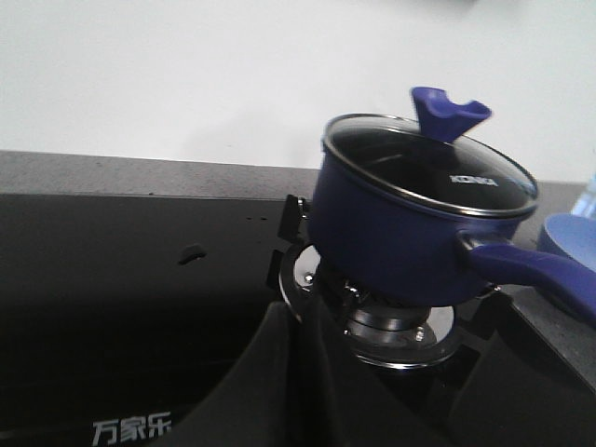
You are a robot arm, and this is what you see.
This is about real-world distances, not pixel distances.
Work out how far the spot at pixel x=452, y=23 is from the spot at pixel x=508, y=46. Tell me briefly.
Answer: roughly 105 millimetres
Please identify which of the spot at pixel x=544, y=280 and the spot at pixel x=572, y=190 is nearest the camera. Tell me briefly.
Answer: The spot at pixel x=544, y=280 is closer to the camera.
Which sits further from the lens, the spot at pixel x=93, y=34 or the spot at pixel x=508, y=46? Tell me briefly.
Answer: The spot at pixel x=508, y=46 is the more distant one.
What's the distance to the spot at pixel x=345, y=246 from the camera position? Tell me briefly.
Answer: Roughly 337 millimetres.
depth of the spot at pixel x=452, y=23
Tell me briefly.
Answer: The camera is 601 millimetres from the spot at pixel x=452, y=23.
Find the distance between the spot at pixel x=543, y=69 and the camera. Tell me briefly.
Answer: 687 millimetres, roughly.
